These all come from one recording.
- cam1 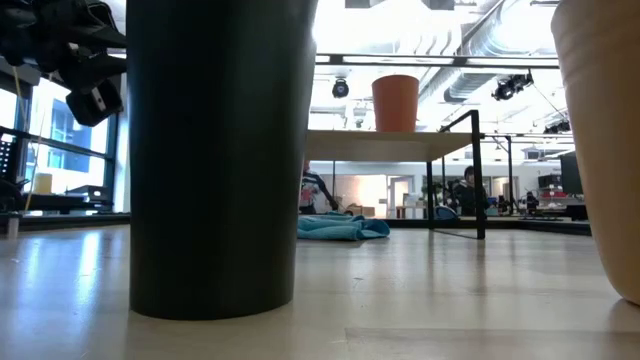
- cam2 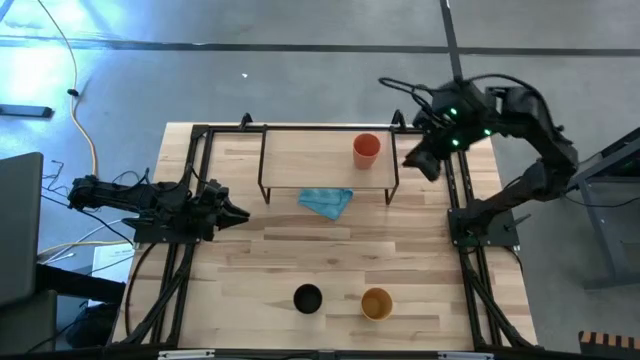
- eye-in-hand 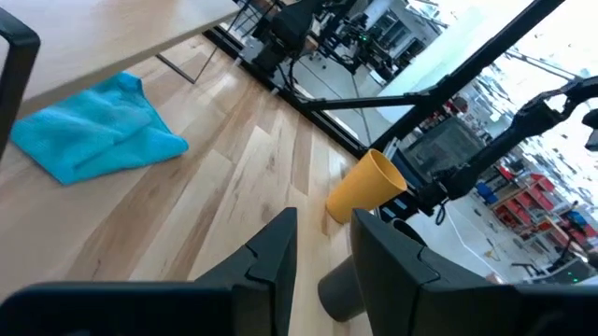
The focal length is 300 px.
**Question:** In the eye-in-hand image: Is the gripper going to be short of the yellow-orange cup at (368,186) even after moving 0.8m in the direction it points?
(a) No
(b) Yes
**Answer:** a

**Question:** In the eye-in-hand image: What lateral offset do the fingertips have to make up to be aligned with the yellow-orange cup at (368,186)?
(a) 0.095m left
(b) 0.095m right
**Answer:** b

